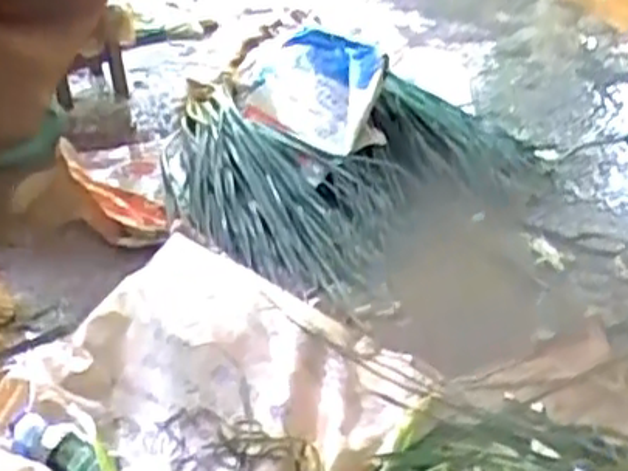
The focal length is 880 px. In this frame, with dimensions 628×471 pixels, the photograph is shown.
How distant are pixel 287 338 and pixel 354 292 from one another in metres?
0.35

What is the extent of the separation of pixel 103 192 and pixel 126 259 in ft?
0.40

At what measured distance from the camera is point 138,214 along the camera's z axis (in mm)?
1523

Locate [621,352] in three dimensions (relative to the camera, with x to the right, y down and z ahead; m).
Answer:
(0.467, 0.178, 1.333)

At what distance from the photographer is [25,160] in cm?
169.4

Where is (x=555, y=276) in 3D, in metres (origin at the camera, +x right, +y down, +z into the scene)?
(0.430, 0.073, 1.561)

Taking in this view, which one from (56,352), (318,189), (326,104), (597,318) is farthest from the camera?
(326,104)

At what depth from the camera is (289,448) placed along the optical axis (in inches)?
39.81

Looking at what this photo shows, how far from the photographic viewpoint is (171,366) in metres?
1.10

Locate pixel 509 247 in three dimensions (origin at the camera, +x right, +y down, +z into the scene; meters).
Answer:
(0.357, 0.021, 1.604)

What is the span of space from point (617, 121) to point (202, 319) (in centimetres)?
143.2

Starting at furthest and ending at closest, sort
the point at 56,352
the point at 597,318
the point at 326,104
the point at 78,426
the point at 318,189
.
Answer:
the point at 326,104
the point at 318,189
the point at 597,318
the point at 56,352
the point at 78,426

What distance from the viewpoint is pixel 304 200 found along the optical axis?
5.341ft

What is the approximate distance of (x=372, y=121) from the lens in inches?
72.09

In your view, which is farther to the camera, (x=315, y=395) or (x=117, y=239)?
(x=117, y=239)

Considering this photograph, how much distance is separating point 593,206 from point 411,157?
0.39m

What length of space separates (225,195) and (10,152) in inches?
16.68

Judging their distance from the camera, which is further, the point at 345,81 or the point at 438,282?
the point at 345,81

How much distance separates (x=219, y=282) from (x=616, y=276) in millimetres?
707

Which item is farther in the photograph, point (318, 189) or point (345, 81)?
point (345, 81)

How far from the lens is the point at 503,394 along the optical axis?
123.0 centimetres

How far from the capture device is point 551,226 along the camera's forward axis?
5.578ft

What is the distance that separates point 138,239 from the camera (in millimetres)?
1530
